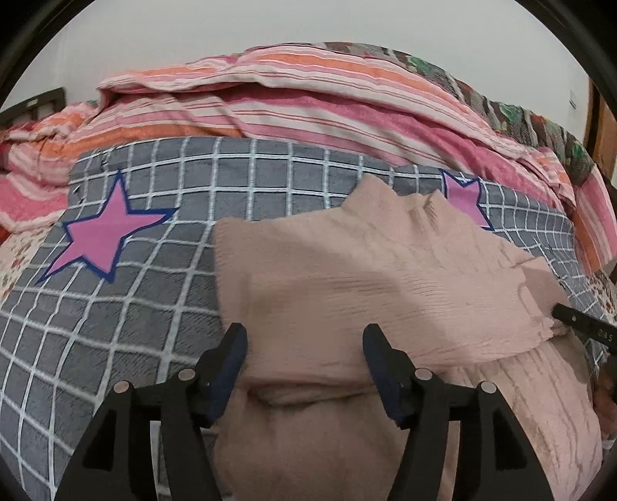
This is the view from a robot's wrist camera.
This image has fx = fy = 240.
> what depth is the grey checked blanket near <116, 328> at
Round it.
About 0.12 metres
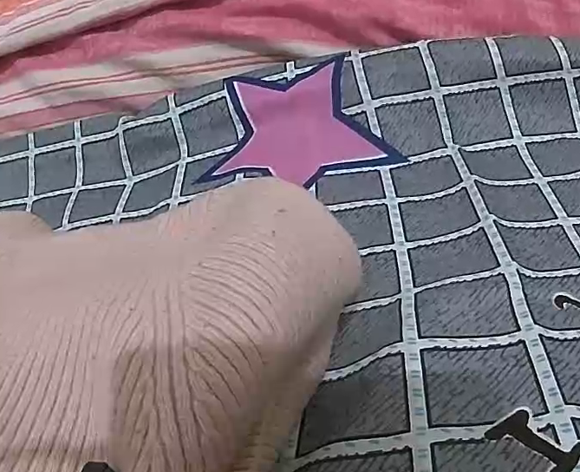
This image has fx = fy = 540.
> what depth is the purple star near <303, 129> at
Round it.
About 0.33 metres
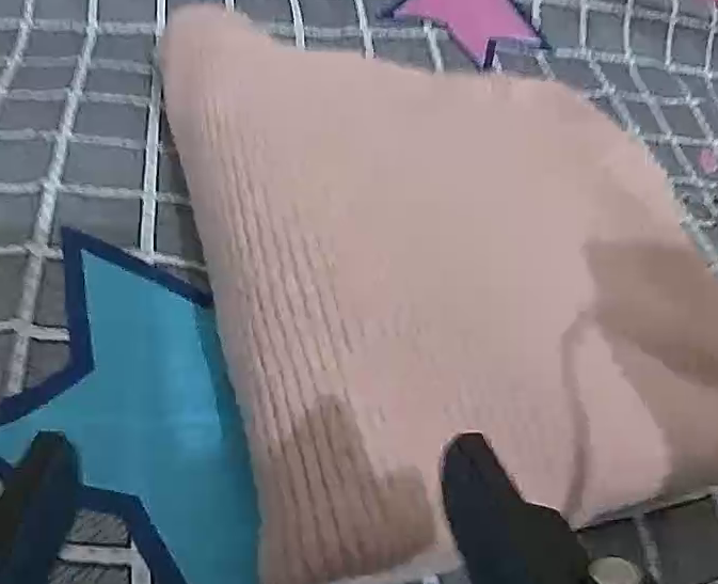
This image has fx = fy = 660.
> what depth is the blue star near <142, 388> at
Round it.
About 0.20 metres
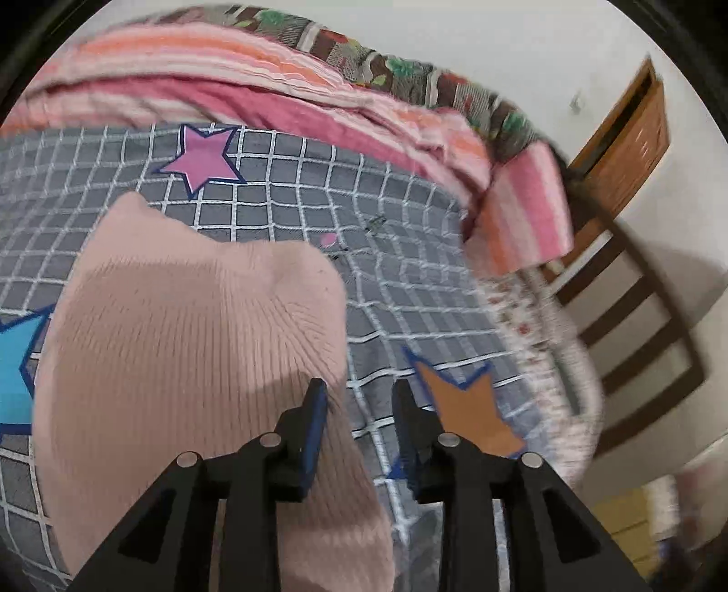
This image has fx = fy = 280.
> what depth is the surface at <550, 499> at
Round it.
About 0.05 metres
